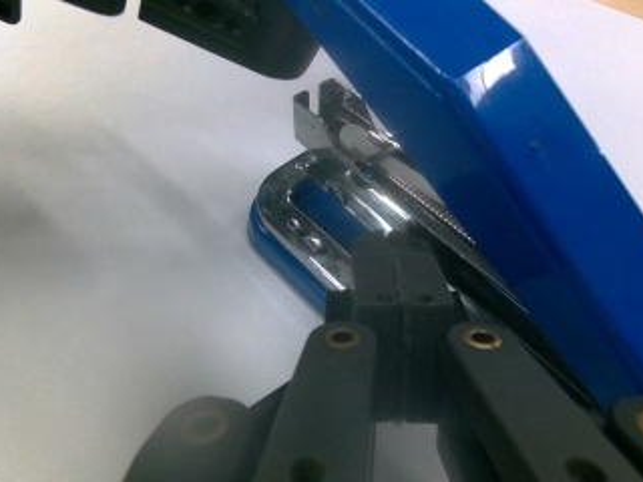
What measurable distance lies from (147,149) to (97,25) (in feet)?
0.33

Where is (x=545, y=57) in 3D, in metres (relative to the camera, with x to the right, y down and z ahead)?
(0.104, -0.085, 0.195)

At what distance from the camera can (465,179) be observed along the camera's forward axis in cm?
7.6

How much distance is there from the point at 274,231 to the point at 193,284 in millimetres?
29

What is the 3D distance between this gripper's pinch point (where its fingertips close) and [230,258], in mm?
49

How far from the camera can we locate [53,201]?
151 millimetres

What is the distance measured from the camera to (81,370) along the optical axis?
116 mm

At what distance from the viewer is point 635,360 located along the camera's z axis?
0.07 meters

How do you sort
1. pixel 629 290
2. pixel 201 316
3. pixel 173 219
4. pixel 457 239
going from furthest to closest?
pixel 173 219
pixel 201 316
pixel 457 239
pixel 629 290

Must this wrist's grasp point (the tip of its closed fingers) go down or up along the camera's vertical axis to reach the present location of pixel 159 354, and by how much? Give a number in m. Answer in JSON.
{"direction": "down", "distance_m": 0.023}

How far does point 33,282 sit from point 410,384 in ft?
0.39

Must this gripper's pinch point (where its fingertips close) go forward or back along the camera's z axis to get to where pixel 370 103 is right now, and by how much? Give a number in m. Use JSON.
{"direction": "back", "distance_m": 0.026}

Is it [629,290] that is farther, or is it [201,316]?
[201,316]

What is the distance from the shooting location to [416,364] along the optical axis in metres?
0.07

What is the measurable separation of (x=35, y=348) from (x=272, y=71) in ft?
0.31

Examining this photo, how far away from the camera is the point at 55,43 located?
0.21m

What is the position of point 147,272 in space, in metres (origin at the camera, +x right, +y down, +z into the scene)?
(-0.051, 0.009, 0.133)

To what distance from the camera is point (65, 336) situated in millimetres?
122

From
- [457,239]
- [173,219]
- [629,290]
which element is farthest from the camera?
[173,219]

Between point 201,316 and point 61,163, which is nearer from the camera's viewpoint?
point 201,316

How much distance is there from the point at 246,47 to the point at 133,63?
0.13 m

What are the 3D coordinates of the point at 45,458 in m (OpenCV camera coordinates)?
(-0.063, 0.050, 0.104)

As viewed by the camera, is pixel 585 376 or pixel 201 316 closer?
pixel 585 376

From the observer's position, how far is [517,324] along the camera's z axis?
0.09 metres

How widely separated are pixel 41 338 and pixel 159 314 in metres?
0.03

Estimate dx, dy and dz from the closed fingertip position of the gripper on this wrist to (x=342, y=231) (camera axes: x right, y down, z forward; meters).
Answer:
(-0.010, -0.009, 0.004)

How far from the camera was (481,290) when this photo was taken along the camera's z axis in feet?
0.29
